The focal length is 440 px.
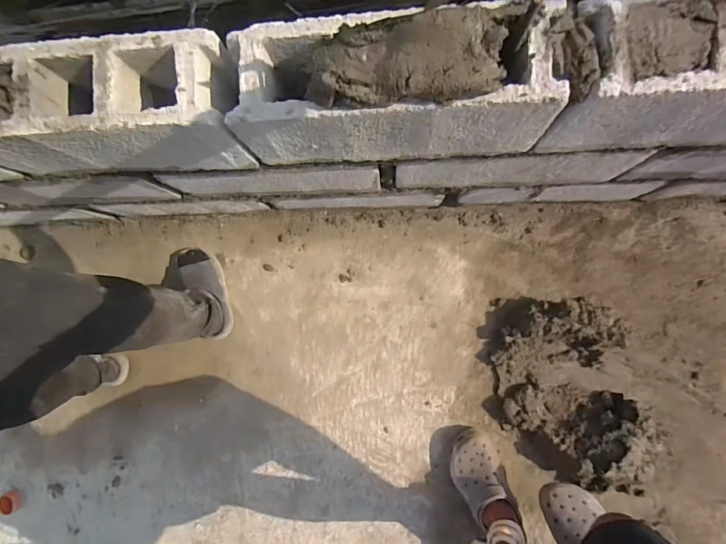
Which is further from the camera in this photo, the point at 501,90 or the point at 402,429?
the point at 402,429

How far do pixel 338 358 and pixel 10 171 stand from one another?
0.77m

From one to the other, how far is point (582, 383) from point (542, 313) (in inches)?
8.04

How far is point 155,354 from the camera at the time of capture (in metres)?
1.12

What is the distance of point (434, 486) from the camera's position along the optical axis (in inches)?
42.85

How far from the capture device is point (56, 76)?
1.871ft

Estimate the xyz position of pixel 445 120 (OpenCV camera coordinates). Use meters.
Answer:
(0.100, -0.185, 0.544)

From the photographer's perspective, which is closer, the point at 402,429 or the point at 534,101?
the point at 534,101

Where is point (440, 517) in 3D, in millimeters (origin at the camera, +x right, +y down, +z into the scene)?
(188, 599, 1085)

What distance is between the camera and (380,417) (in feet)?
3.62

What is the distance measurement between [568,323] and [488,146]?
55.5 centimetres

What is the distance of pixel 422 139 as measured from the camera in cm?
60.8

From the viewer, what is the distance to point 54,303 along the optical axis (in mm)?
626

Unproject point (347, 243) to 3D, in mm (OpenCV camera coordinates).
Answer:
(-42, -72, 1116)

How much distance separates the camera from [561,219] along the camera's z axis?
1.09m

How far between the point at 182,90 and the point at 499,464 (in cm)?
101.4

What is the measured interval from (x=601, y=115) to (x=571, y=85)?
74mm

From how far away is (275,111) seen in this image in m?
0.51

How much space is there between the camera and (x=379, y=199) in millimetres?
988

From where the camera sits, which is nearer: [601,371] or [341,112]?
[341,112]

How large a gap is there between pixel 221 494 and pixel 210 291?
0.53 meters
